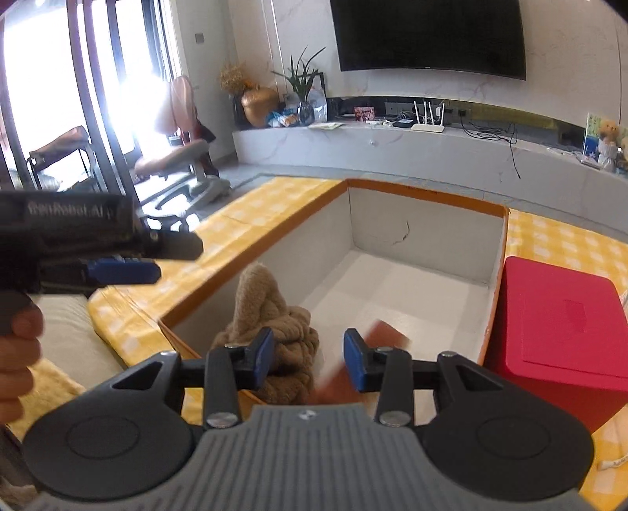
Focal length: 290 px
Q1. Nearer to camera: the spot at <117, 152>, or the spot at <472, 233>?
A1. The nearer one is the spot at <472, 233>.

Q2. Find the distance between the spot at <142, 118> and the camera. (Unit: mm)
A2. Around 2277 millimeters.

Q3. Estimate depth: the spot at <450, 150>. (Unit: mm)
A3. It's roughly 1362 millimeters from the lens.

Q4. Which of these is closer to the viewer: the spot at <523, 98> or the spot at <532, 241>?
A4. The nearer one is the spot at <532, 241>.

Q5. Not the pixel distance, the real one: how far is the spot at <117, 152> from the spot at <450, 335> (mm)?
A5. I'd say 2329 millimeters.

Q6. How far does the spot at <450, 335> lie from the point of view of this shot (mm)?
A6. I'd estimate 275 millimeters.

